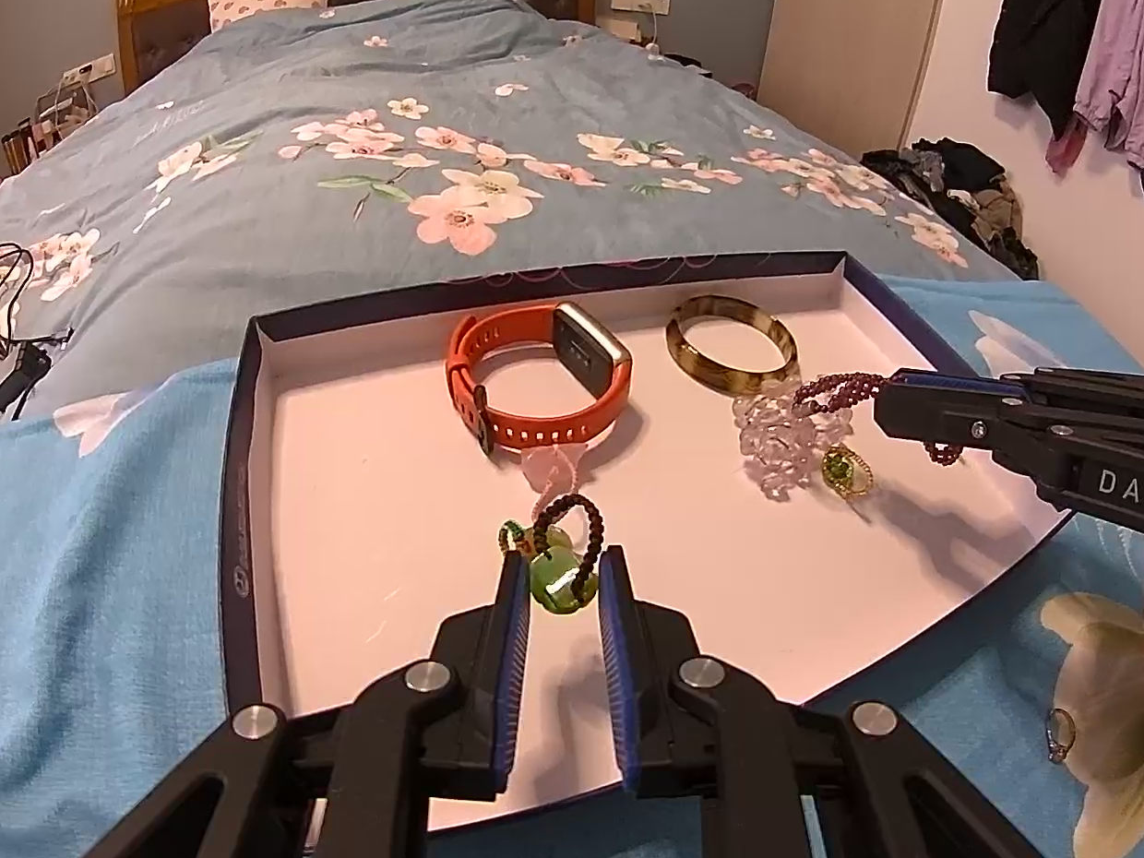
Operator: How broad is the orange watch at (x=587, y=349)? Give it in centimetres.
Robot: 6.5 cm
